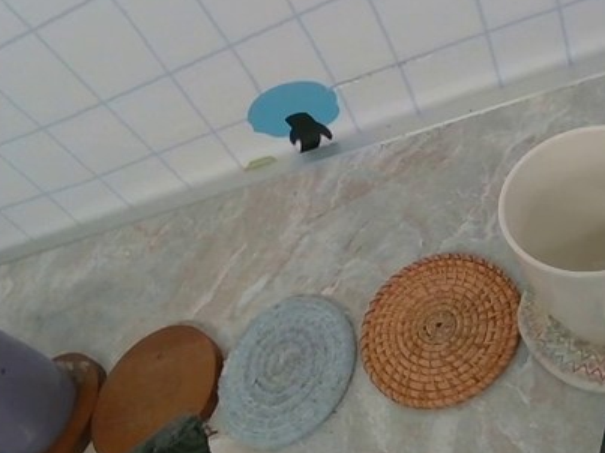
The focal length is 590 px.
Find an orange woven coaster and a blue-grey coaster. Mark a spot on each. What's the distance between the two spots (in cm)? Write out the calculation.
Orange woven coaster: pixel (440, 327), depth ≈ 37.0 cm
Blue-grey coaster: pixel (284, 383), depth ≈ 39.1 cm
Difference across the image ≈ 11.0 cm
Depth difference = 39.1 - 37.0 = 2.1 cm
Total distance = sqrt(difference across the image^2 + depth difference^2) = sqrt(11.0^2 + 2.1^2) = 11.2 cm
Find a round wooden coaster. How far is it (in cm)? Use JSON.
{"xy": [164, 380], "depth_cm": 43.1}
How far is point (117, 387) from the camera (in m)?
0.445
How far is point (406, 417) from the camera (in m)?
0.349
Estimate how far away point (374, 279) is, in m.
0.422
